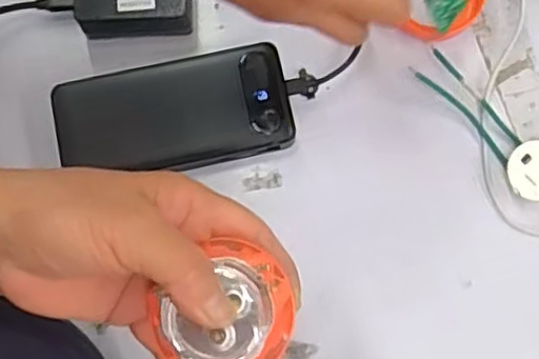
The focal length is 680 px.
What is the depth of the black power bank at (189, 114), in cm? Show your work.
Edge pixels: (56, 141), (289, 93)
Actual span: about 16.3 cm
Span in pixels = sqrt((289 - 56)^2 + (141 - 93)^2) = 238 px
Depth = focal length * actual span / span in pixels = 680 * 16.3 / 238 = 46.6 cm
